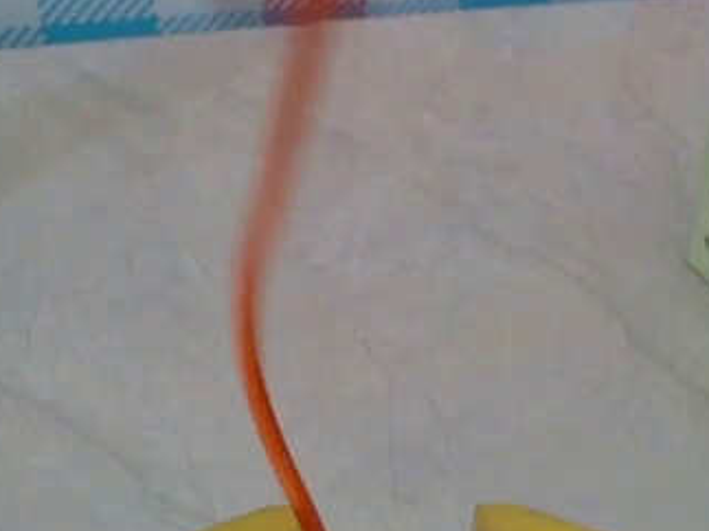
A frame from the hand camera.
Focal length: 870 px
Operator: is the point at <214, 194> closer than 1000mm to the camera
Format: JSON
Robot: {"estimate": true}
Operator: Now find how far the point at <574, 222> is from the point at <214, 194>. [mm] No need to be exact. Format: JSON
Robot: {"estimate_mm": 197}
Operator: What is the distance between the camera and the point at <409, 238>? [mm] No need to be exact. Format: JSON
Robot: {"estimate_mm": 451}
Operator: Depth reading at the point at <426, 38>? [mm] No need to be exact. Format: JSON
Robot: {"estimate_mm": 640}
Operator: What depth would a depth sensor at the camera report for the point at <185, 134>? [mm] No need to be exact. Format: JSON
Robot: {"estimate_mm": 522}
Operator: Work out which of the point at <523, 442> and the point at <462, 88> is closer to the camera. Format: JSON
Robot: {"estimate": "point at <523, 442>"}
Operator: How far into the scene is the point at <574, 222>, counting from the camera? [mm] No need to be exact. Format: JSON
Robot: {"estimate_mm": 466}
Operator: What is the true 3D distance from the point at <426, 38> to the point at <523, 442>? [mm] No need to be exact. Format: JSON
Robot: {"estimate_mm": 377}
